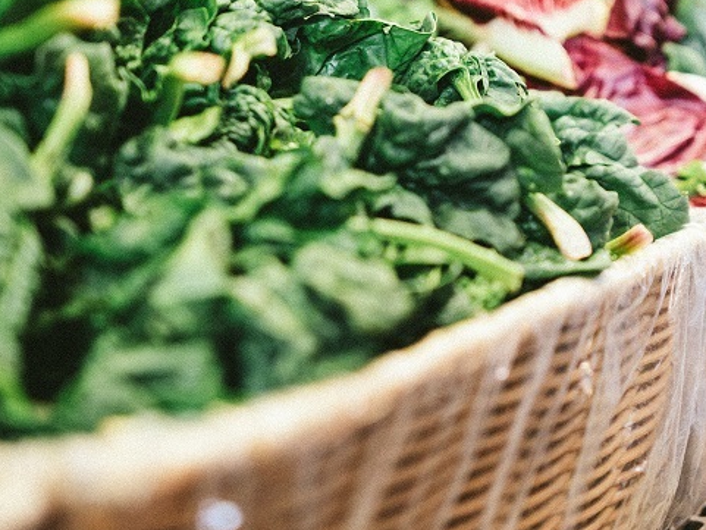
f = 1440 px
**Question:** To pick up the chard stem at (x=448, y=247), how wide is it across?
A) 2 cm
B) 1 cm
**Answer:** B) 1 cm

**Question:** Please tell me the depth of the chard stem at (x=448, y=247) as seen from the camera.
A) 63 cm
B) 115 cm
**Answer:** A) 63 cm

